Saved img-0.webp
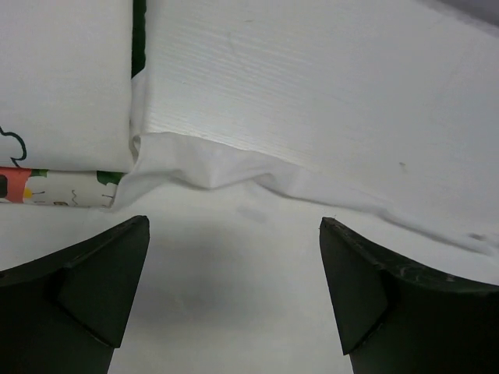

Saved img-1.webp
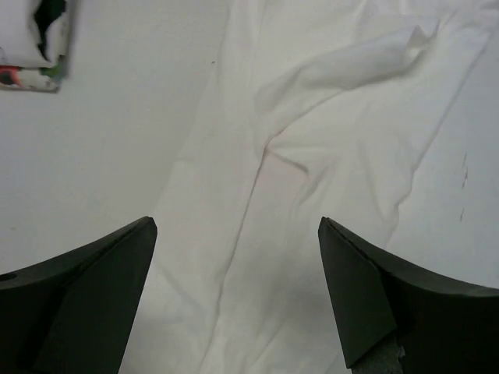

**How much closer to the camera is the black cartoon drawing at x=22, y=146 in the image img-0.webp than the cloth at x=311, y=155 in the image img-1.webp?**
16.8 centimeters

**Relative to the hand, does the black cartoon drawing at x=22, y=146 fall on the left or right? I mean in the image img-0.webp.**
left

